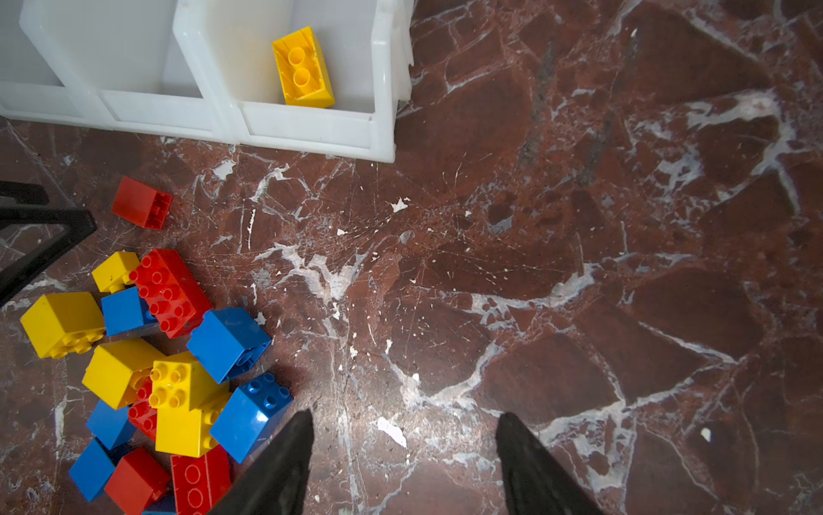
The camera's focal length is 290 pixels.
If every pixel's x were replaced by width minus x, which side would the red lego at (141, 204) land on, right or left? right
If I tell a helper to swap the red lego at (141, 204) with the yellow lego at (298, 54), in which direction would they carry the red lego at (141, 204) across the image, left or right? right
To slip past the blue brick at (255, 408) without contact, should the gripper travel along the left or right part of the frame? right
